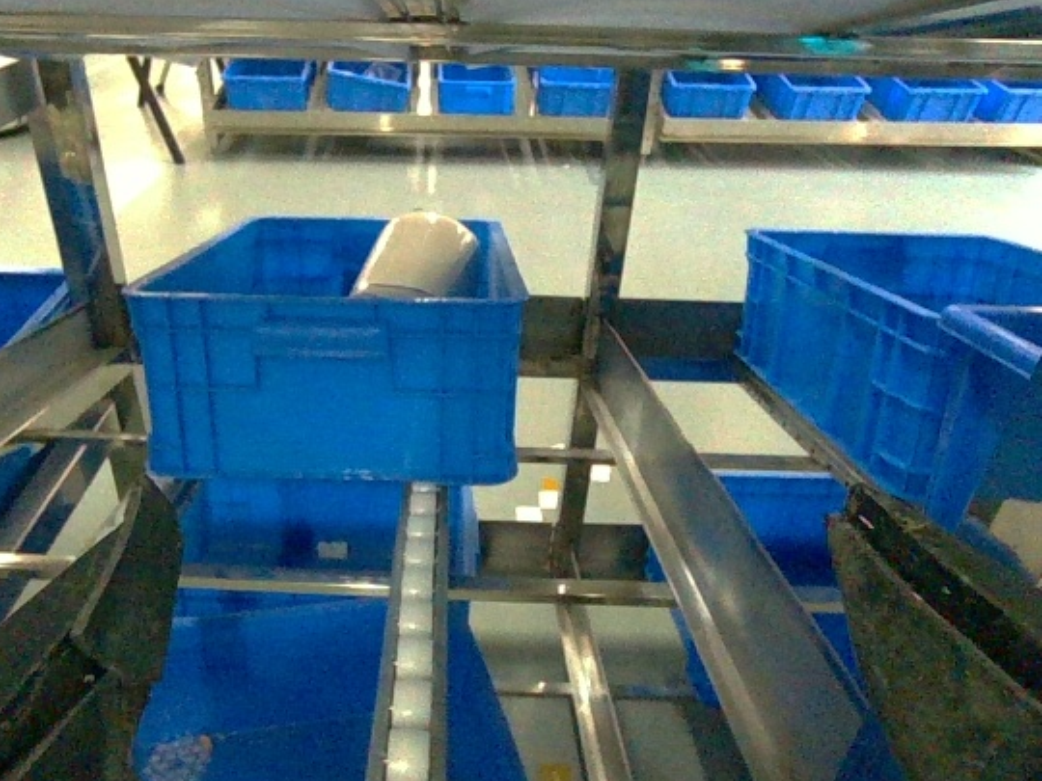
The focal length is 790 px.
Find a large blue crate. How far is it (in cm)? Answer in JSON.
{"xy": [280, 378], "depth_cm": 62.8}
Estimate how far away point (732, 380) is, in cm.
100.8
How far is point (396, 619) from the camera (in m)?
0.518
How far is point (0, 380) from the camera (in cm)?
81.2
